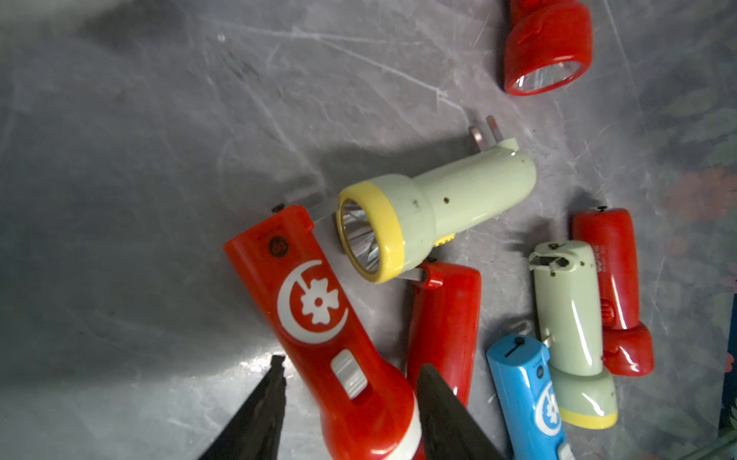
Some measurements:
### Note to self: check how much farther the spot at [581, 229] is from the camera than the spot at [180, 96].
A. 23.1 centimetres B. 9.6 centimetres C. 14.9 centimetres
B.

### Determine the distance from the spot at [180, 96] to the spot at [581, 229].
A. 55.1 centimetres B. 211.3 centimetres C. 107.9 centimetres D. 28.1 centimetres
D.

### For the spot at [299, 445] and the spot at [648, 96], whose distance to the camera is larger?
A. the spot at [648, 96] B. the spot at [299, 445]
A.

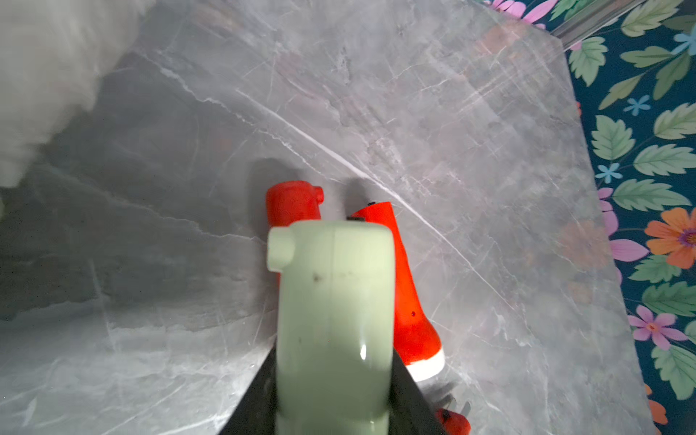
### Note to self: check how much farther the spot at [613, 161] is from the camera than the spot at [445, 349].
A. 19.3 centimetres B. 12.7 centimetres
A.

### Determine the distance from the spot at [578, 31] to the spot at [269, 56].
A. 24.9 centimetres B. 88.2 centimetres C. 57.8 centimetres D. 37.9 centimetres
C.

### For the spot at [269, 56] and the spot at [211, 217], whose distance to the camera is larger?
A. the spot at [269, 56] B. the spot at [211, 217]
A.

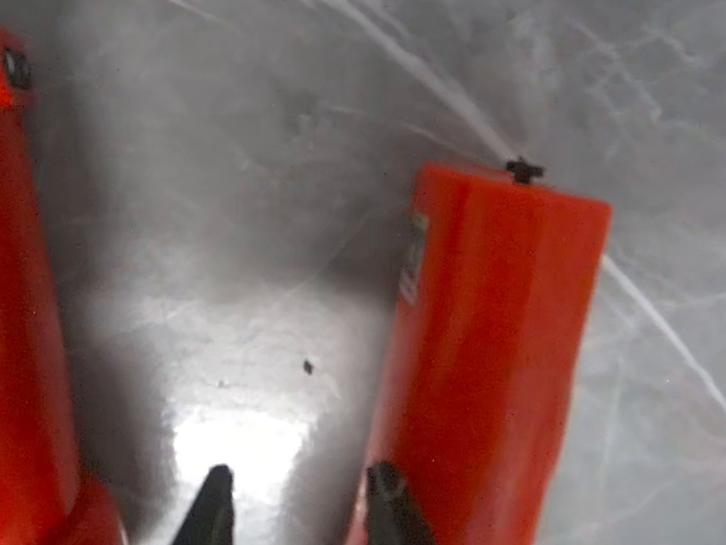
### Determine the distance from the spot at [45, 408] to the spot at [508, 159].
A. 43.0 centimetres B. 10.4 centimetres C. 5.1 centimetres D. 21.2 centimetres
B.

### For the spot at [690, 507] and the spot at [196, 213], whose distance to the camera is larger?
A. the spot at [690, 507] B. the spot at [196, 213]
A.

